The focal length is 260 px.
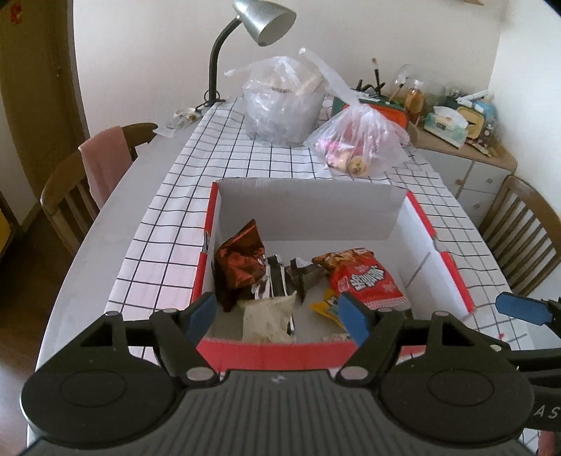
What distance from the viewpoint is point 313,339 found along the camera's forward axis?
0.291 meters

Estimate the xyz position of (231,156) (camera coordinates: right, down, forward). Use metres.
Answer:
(-0.106, -0.177, 0.579)

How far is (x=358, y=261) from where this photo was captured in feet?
1.105

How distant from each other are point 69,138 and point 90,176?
202.7 centimetres

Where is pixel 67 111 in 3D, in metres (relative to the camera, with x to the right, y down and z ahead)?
(-1.949, -1.135, 1.648)

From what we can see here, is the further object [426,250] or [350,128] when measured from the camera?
[350,128]

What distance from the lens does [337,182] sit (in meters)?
0.336

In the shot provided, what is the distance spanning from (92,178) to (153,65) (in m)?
0.494

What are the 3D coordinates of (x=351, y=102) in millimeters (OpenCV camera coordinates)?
(153, -271, 480)

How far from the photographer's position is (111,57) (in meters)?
0.682

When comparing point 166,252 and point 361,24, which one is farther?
point 361,24

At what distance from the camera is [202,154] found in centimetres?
57.7

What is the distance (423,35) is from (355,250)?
3.229 ft

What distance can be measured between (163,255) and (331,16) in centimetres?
92.6

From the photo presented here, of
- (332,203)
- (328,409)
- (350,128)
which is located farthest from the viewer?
(350,128)

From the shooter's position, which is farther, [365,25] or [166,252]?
[365,25]

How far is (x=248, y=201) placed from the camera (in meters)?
0.343

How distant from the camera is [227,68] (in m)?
0.801

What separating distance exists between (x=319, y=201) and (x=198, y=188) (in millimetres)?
245

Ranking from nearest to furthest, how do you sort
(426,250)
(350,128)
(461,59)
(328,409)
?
(328,409) < (426,250) < (350,128) < (461,59)

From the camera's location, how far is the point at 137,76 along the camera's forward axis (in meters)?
0.764

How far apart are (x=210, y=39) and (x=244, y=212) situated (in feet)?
2.509

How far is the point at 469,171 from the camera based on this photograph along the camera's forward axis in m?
0.764
